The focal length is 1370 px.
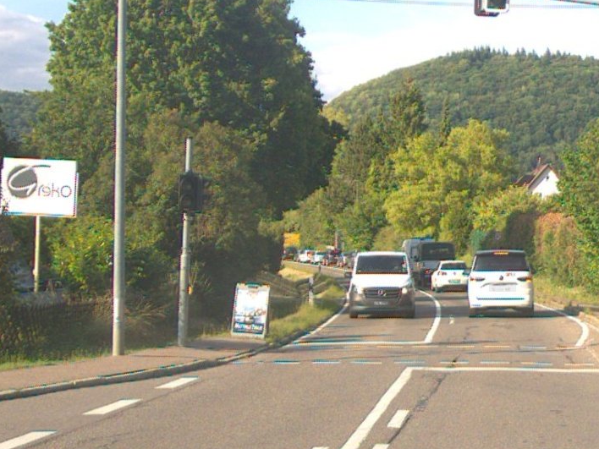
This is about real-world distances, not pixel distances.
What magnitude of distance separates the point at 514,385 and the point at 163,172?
24234 mm

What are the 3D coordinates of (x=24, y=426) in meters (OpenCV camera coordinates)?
(-2.75, 1.95, 14.26)

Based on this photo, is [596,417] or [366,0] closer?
[596,417]

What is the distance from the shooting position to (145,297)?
3330 cm

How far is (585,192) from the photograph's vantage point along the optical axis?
46804mm

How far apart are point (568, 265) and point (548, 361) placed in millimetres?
40696

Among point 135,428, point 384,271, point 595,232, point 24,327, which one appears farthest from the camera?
point 595,232

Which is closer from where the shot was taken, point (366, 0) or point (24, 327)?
point (24, 327)

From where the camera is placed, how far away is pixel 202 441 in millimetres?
12475

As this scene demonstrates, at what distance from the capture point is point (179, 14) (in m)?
64.7

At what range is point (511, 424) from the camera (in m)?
13.2

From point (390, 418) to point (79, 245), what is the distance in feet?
68.6

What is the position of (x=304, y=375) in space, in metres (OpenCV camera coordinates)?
(0.07, 2.04, 19.54)

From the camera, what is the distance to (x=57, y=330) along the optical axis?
85.1 ft

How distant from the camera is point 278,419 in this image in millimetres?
13989

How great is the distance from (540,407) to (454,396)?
162 cm

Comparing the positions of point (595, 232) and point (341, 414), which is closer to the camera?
point (341, 414)

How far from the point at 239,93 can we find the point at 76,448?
51.6 m

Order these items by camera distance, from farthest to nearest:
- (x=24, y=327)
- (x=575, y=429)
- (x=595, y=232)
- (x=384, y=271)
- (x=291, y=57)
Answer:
(x=291, y=57) → (x=595, y=232) → (x=384, y=271) → (x=24, y=327) → (x=575, y=429)

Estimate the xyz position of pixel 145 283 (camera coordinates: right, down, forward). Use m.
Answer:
(-3.70, 1.39, 34.19)

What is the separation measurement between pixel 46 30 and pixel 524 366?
168 ft

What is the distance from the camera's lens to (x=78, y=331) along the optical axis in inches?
1069

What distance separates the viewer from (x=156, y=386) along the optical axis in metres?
18.3
